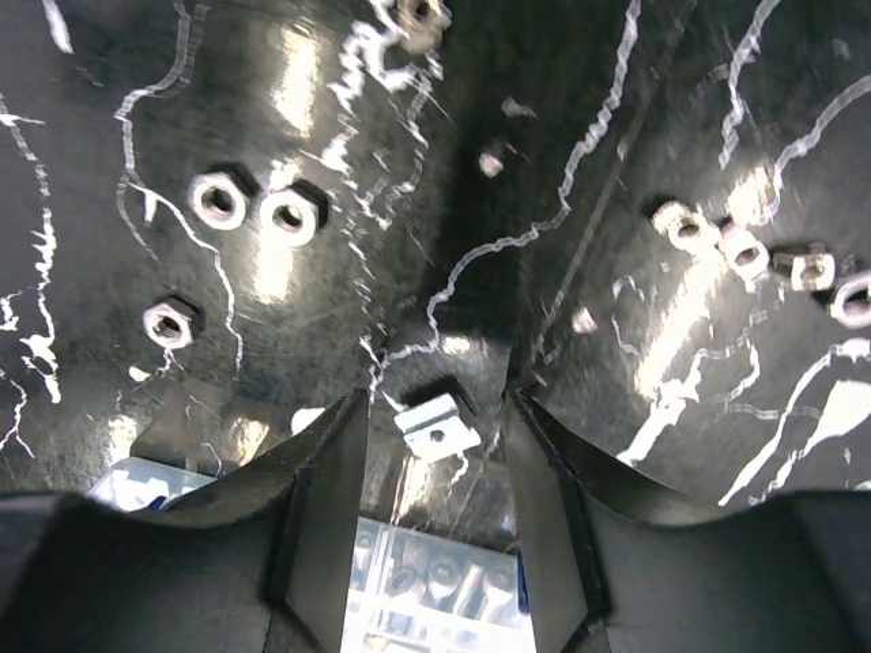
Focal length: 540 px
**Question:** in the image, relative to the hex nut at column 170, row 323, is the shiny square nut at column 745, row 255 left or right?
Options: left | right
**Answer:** right

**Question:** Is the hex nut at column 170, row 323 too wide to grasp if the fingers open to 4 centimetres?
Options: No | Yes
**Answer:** No

